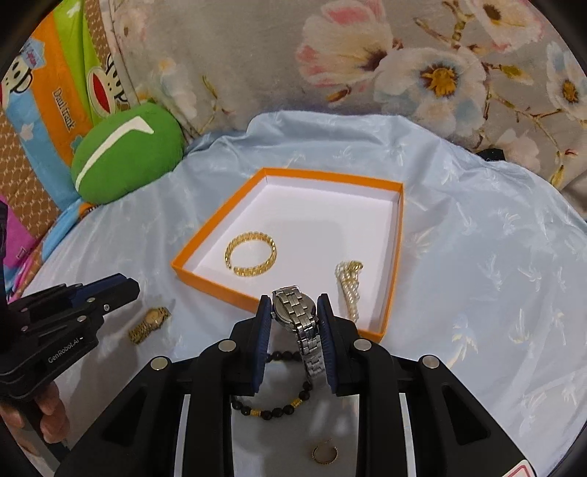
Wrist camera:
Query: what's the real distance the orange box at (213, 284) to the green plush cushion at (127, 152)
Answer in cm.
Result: 49.1 centimetres
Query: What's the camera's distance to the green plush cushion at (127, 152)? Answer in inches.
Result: 16.3 inches
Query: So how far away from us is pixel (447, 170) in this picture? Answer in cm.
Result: 27.3 centimetres
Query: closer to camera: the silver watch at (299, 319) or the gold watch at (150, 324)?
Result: the silver watch
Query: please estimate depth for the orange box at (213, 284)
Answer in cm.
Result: 19.0 centimetres
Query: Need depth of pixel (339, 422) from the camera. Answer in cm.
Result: 12.2 centimetres
